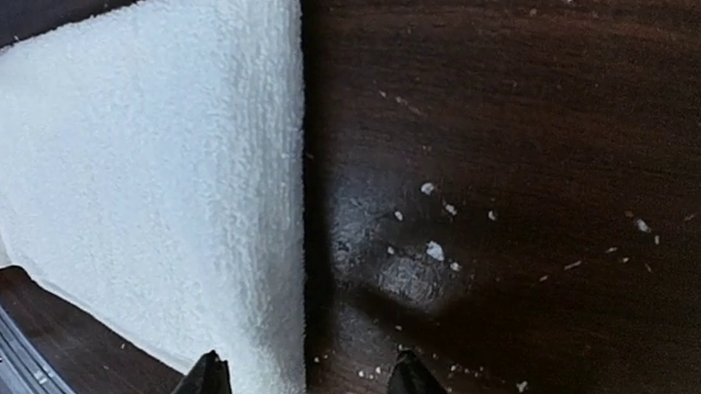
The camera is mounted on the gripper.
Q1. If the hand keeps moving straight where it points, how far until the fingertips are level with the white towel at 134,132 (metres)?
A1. 0.059 metres forward.

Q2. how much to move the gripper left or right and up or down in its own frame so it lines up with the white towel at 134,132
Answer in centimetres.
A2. Go 5.5 centimetres to the left and 3.7 centimetres up.

